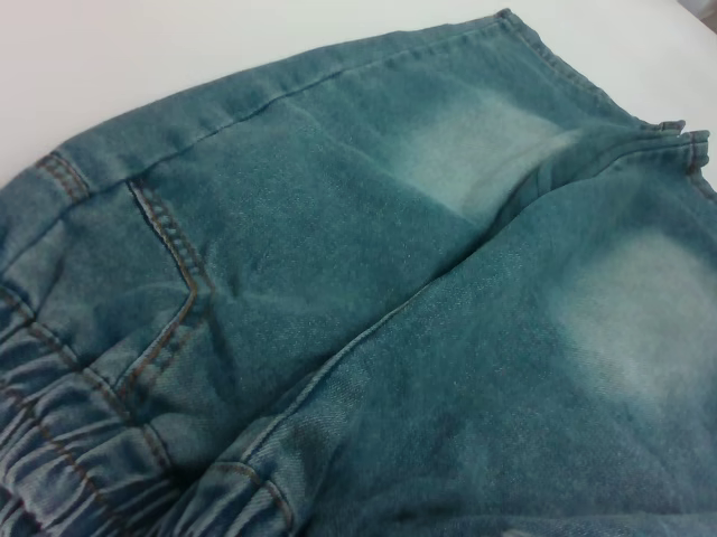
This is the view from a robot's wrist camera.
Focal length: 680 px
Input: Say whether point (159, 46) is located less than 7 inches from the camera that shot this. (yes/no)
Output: no
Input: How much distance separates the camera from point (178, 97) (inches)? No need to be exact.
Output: 12 inches
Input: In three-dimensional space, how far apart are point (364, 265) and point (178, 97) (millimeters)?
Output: 113 millimeters
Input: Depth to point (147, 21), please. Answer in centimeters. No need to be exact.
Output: 37 centimeters
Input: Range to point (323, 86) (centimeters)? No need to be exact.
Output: 37 centimeters
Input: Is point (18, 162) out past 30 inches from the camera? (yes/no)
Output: no
